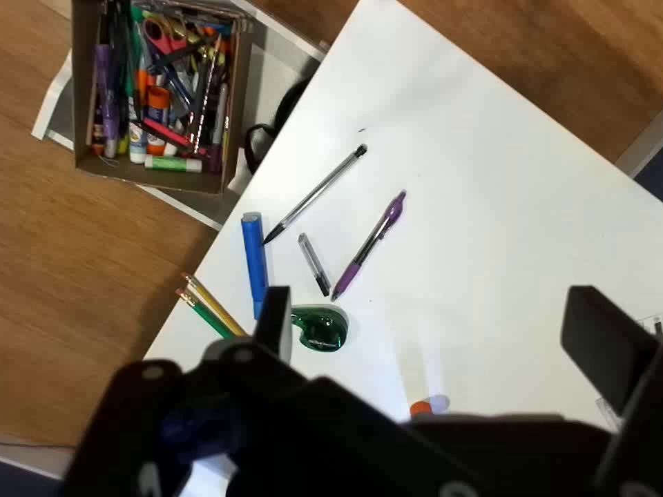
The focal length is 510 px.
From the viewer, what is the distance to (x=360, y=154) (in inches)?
18.96

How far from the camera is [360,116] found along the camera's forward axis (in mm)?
472

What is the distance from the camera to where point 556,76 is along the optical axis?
1.165 metres

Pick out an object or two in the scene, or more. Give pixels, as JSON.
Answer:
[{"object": "clear-barrelled black pen", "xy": [315, 193]}]

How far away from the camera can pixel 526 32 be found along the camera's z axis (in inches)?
44.34

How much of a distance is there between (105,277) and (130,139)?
31.03 inches

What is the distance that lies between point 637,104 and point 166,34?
107.1cm

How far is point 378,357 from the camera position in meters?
0.579

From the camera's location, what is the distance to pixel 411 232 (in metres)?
0.517

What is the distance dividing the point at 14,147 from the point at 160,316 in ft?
1.859

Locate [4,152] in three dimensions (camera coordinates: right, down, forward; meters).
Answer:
(-0.813, -0.240, 1.266)

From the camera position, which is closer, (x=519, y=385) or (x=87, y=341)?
(x=519, y=385)

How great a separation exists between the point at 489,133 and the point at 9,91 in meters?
1.198

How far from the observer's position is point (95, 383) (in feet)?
5.036

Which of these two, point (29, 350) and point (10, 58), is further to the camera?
point (29, 350)

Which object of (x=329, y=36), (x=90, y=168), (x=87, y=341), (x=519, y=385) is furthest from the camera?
(x=87, y=341)

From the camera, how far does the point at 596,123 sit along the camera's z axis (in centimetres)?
121.0

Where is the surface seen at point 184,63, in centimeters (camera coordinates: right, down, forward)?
(-19.9, -25.0, 68.9)
